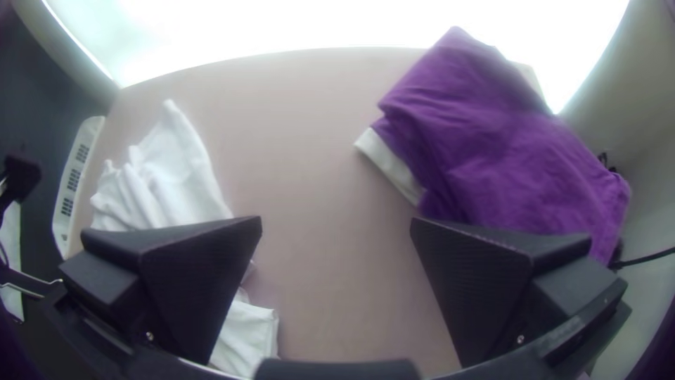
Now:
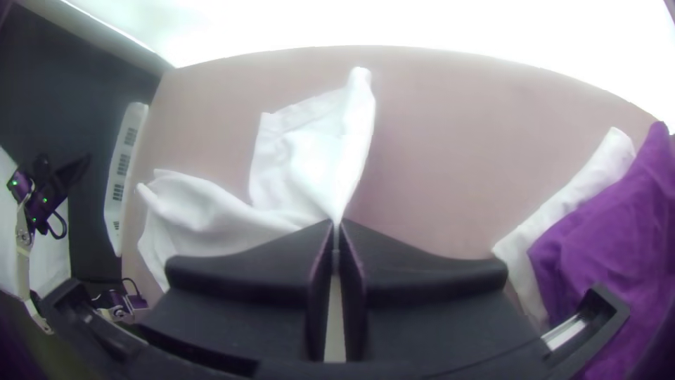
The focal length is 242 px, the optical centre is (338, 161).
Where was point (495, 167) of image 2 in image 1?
[352, 102]
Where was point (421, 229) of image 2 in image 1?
[304, 144]
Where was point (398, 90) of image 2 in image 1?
[291, 73]
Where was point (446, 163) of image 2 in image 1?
[319, 105]
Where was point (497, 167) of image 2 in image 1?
[354, 102]
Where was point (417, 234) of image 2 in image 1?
[302, 148]
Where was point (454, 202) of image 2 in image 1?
[325, 125]
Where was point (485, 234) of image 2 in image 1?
[350, 140]
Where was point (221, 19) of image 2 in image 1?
[174, 44]
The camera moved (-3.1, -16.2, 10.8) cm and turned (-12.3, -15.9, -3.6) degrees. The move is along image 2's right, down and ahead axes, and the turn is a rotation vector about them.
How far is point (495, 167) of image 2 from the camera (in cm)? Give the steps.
In image 1: (352, 102)
Lens distortion: too large to triangulate
Estimated depth: about 20.0 cm
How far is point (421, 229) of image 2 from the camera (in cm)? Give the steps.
In image 1: (304, 144)
Lens distortion: small
Corrected for the turn = (304, 144) rotated by (12.3, 15.9, 3.6) degrees = (375, 90)
Shift in y = 90 - 229 = -139 px
Pixels from centre = 90 - 161 = -71 px
Depth = (focal length * move down - pixels from centre * move ahead) / shift = (242 * (-16.2) - (-71) * 10.8) / (-139) = (-3920.4 - (-766.8)) / (-139) = -3153.6 / (-139) = 22.7 cm
